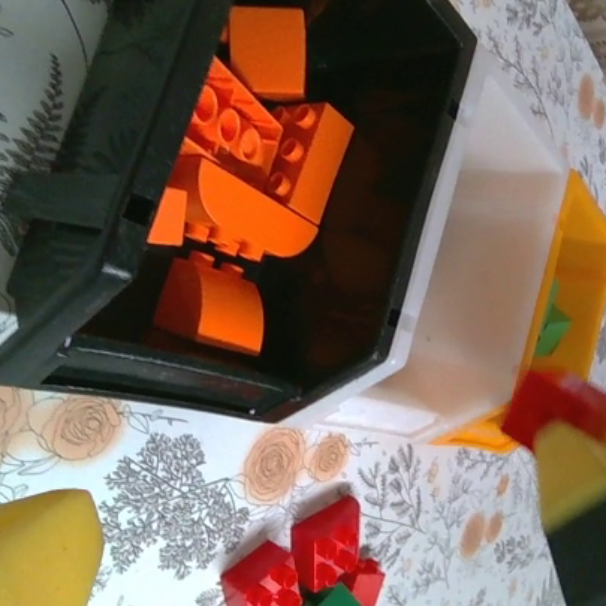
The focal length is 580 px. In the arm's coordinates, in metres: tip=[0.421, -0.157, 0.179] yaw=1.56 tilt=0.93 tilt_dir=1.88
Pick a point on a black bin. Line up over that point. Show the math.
Black bin: pixel (69, 276)
Going straight down, the gripper lands at: (56, 372)
Offset right in the image ≈ 0.000 m
Offset up in the image ≈ 0.030 m
Image right, in the arm's axes = (cos(yaw), sin(yaw)) = (cos(1.56), sin(1.56)) = (0.011, 1.000)
Image up, in the arm's axes = (-sin(yaw), cos(yaw)) = (-1.000, 0.011)
Move = offset right * image right + offset up * image up = 0.000 * (0.011, 1.000) + 0.030 * (-1.000, 0.011) = (-0.030, 0.000) m
Goal = tip + move = (0.421, -0.157) + (-0.030, 0.000) = (0.391, -0.157) m
Distance to move = sqrt((-0.030)^2 + 0.000^2) = 0.030 m
Lined up to begin with (within 0.02 m)? 0.030 >= 0.02, so no
